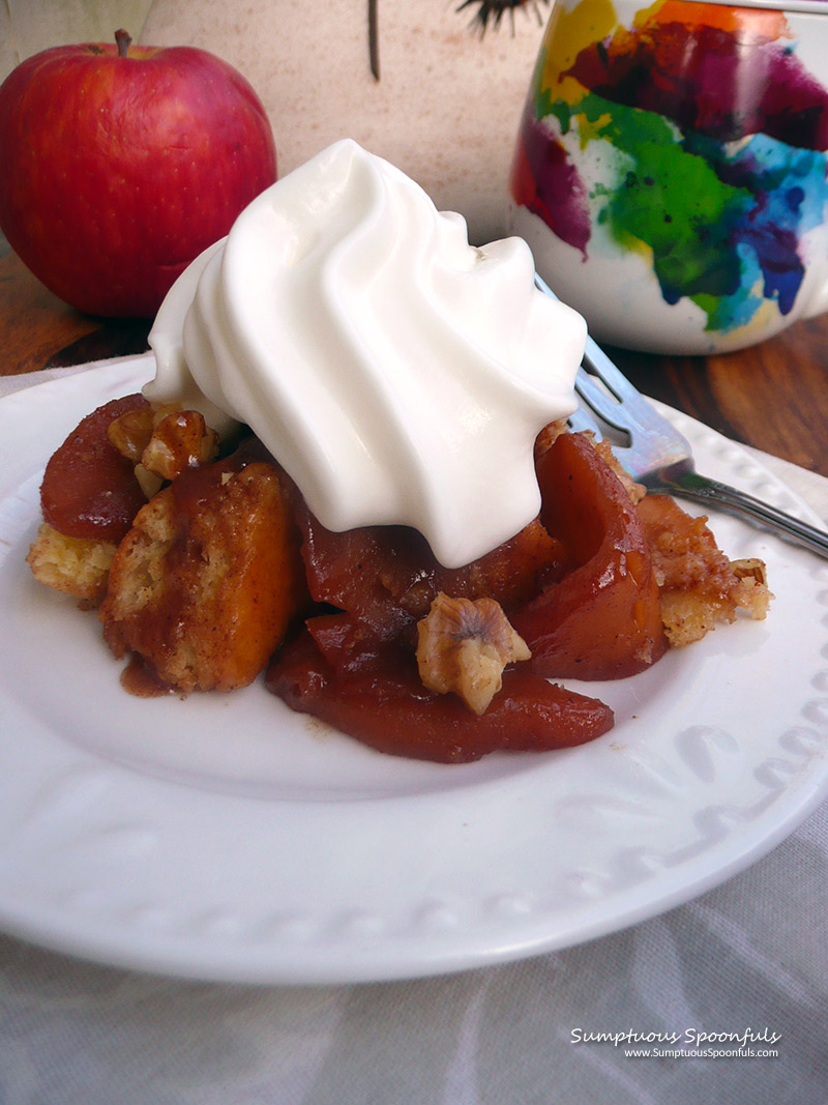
**How wide must the gripper open to fit around the swirl of whipped cream at (x=377, y=355)?**
6.3 cm

**For a 1.6 cm opening, is the biscuit piece at (x=208, y=578) narrow enough?**
nope

**How broad is the golden brown biscuit crumb at (x=71, y=563)?**
1.4 cm

**Looking at the chopped walnut at (x=467, y=648), how wide is it?**
1.5 cm

**What does the apple cobbler at (x=376, y=589) measure lengthwise?**
11.6 cm

